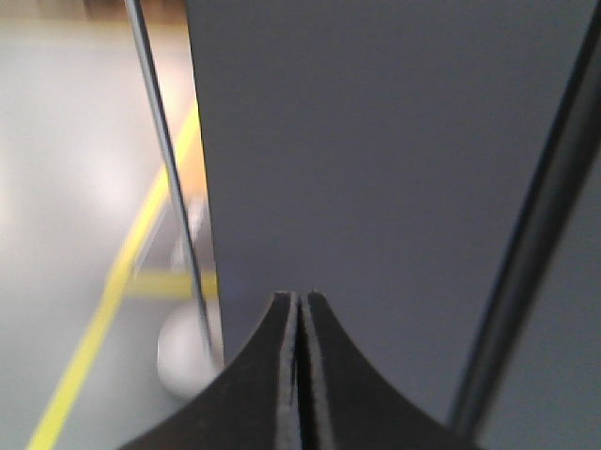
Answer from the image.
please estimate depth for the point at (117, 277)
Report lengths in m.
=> I'd say 1.572 m.
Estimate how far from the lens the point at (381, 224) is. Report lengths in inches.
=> Depth: 22.0 in.
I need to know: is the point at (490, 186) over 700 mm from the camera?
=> No
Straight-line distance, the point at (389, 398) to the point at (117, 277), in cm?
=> Straight line: 163.8 cm.
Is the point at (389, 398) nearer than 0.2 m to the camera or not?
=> Yes
